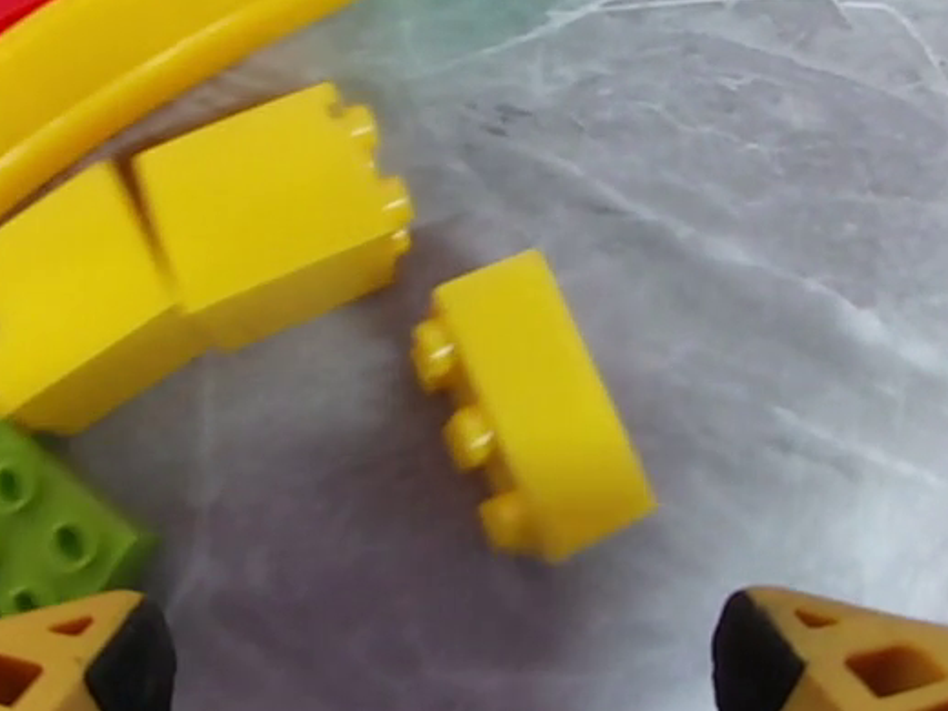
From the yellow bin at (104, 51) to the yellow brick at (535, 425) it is 10 cm.
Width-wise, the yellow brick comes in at 3 cm.
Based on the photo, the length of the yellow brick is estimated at 5 cm.
